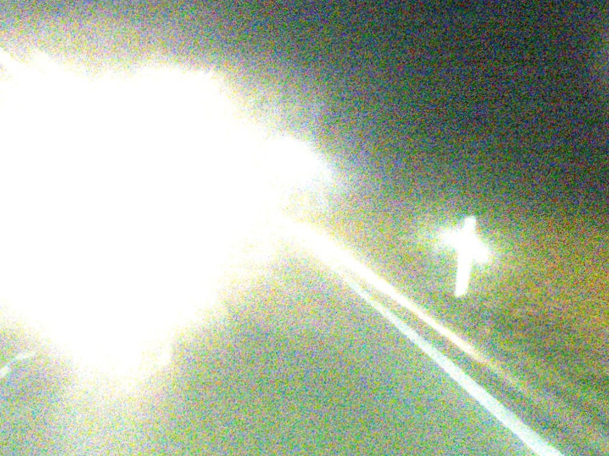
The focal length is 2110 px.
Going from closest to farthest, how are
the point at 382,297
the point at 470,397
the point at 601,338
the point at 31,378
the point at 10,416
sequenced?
the point at 10,416 < the point at 470,397 < the point at 31,378 < the point at 601,338 < the point at 382,297

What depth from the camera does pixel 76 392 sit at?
14.8 meters

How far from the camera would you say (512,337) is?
18.0m

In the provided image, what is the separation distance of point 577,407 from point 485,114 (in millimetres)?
2140

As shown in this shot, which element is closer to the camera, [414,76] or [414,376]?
[414,76]

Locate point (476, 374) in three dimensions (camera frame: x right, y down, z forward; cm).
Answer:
(133, 114, 1650)

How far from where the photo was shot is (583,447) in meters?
12.1

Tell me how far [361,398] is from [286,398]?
1.68ft

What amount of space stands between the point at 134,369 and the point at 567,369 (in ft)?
11.9

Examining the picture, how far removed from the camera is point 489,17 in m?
14.9

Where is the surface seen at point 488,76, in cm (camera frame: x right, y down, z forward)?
(130, -106, 1495)

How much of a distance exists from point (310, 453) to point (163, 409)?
2163mm

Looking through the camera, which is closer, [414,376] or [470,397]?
[470,397]

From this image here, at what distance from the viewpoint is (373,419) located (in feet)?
43.8

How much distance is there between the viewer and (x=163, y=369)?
55.5 ft

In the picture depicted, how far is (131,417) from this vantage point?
43.6 feet

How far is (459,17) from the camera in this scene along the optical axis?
14.9 meters

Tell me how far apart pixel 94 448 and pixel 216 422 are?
1187mm

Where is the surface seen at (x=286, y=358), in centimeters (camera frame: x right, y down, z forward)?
(-15, 110, 1790)

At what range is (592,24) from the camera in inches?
586

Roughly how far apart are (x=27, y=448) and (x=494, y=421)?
9.82ft

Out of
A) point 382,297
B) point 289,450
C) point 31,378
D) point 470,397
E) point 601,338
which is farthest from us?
point 382,297

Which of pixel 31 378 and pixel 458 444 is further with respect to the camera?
pixel 31 378
